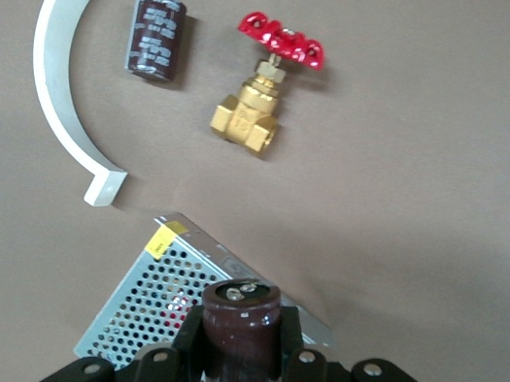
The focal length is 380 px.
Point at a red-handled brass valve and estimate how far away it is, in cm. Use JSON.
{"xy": [245, 121], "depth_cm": 21.9}
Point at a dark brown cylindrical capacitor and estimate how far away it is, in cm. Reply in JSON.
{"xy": [158, 20], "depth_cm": 21.7}
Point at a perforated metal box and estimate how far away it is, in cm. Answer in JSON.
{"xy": [182, 260], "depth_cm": 21.3}
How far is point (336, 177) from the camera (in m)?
0.24
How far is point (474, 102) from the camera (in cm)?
22.5
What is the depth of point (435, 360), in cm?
23.8
